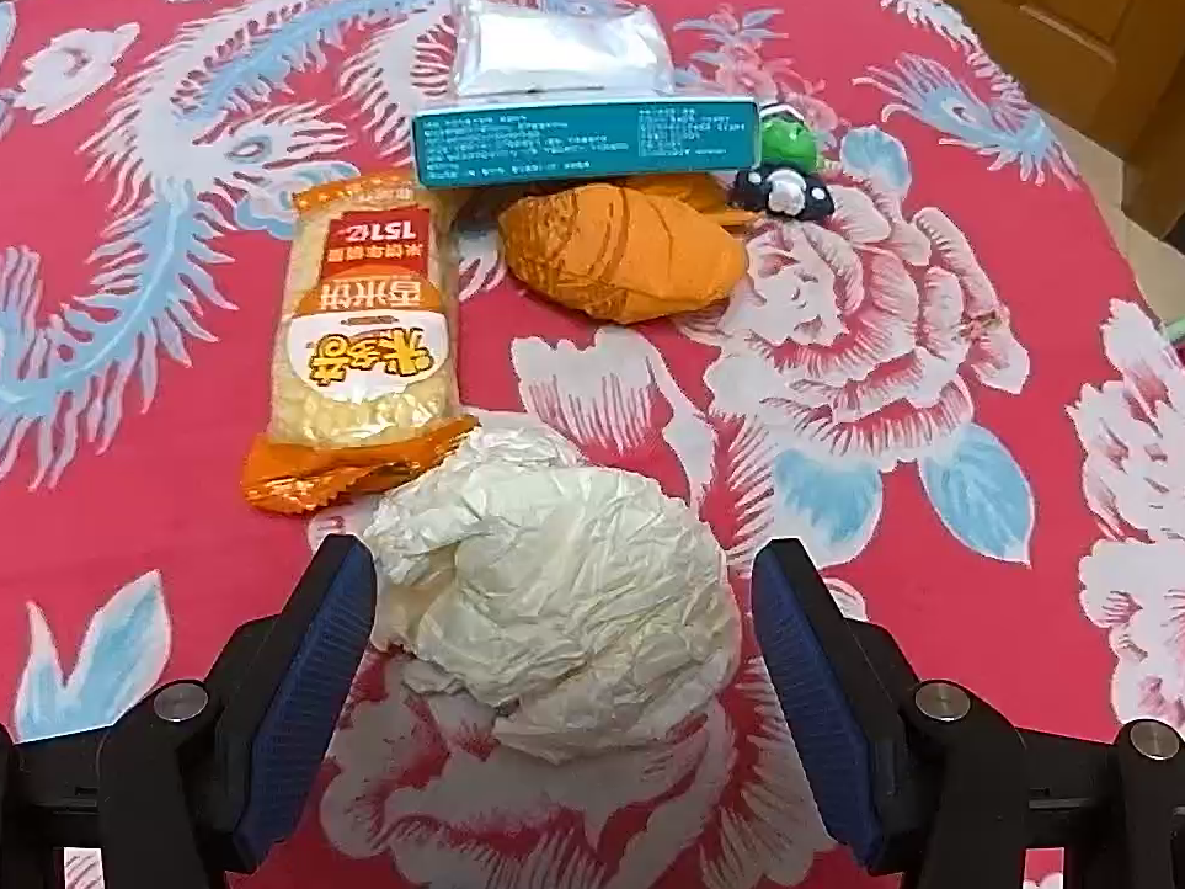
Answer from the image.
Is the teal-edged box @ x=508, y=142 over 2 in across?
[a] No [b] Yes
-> [a]
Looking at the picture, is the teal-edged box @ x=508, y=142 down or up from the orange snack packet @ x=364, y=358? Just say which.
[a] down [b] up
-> [b]
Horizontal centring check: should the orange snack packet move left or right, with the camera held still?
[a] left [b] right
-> [b]
